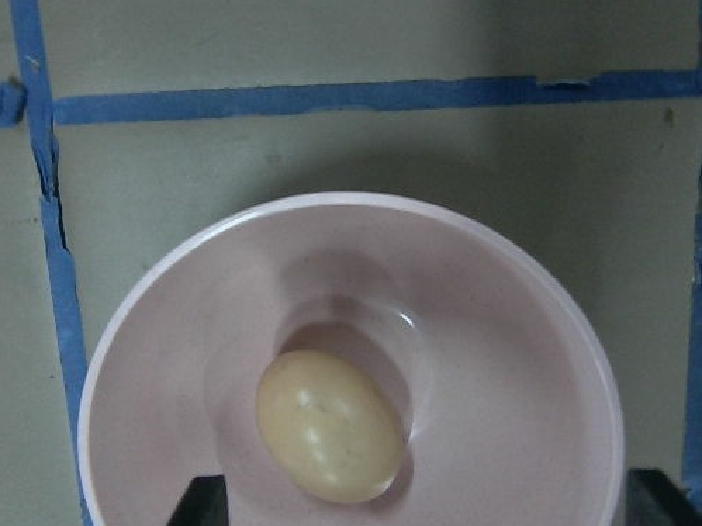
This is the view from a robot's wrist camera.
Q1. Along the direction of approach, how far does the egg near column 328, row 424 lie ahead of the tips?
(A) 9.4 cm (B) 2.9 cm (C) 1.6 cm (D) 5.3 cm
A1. (D)

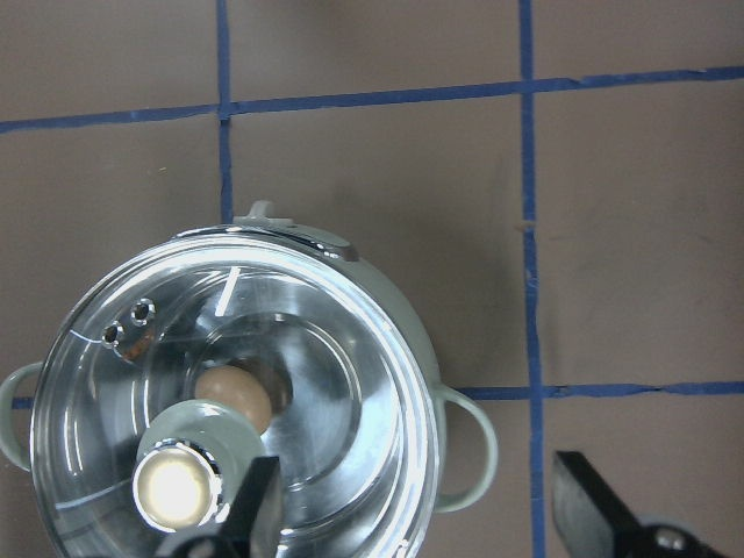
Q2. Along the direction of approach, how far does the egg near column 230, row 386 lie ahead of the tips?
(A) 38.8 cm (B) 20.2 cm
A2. (B)

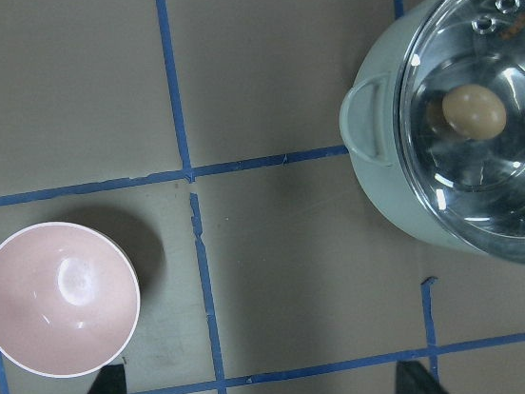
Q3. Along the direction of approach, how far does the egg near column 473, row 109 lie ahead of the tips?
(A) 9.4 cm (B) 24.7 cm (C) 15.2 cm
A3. (B)

